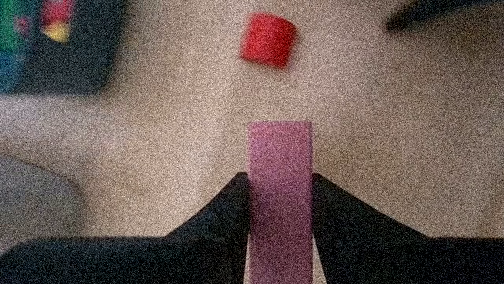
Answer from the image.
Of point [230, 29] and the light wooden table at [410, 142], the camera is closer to the light wooden table at [410, 142].
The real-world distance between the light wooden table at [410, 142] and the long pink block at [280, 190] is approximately 5 inches.
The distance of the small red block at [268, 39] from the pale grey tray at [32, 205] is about 8 inches.
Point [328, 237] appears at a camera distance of 3 inches.
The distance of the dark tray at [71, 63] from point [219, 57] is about 4 inches.
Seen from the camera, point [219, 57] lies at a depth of 8 inches.
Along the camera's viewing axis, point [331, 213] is 3 inches out.
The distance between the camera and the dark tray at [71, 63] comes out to 7 inches.
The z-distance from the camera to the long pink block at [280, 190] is 4 inches.
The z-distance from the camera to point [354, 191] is 7 inches.
